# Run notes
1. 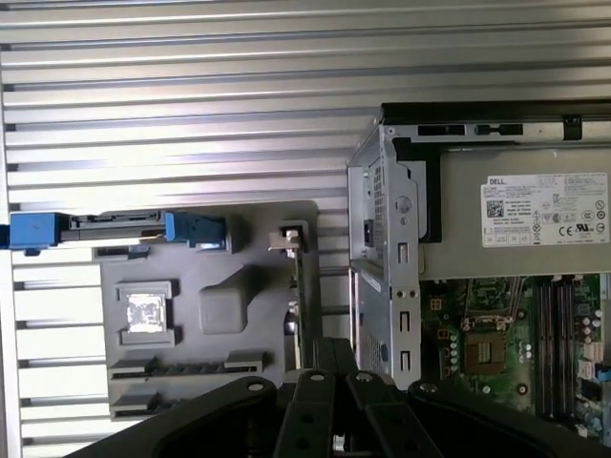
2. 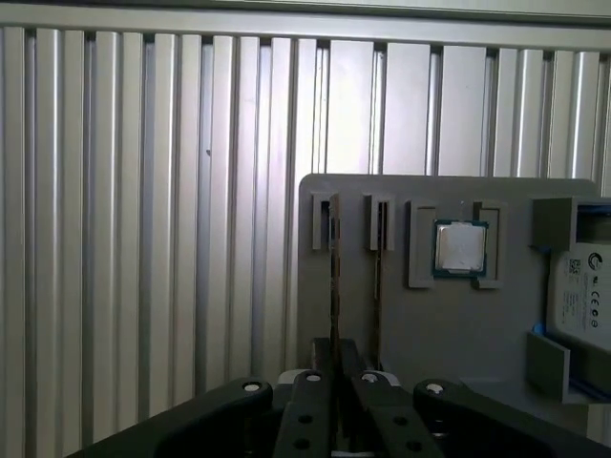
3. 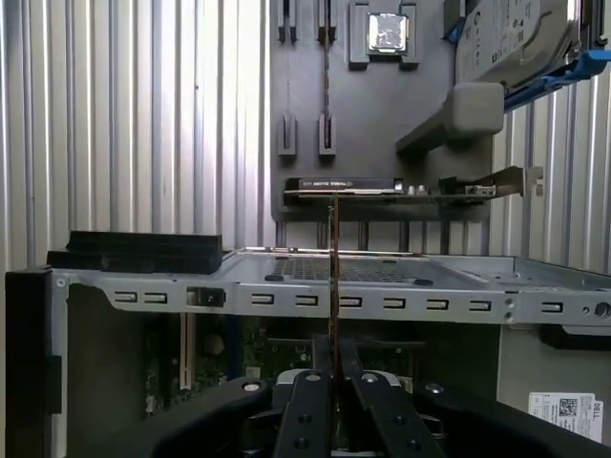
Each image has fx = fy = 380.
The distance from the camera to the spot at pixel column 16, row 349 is 189 mm.
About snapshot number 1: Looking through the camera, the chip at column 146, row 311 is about 359 mm away.
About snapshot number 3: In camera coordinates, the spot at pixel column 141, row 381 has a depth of 347 mm.
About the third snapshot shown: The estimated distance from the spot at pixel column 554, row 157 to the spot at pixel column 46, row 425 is 441 mm.
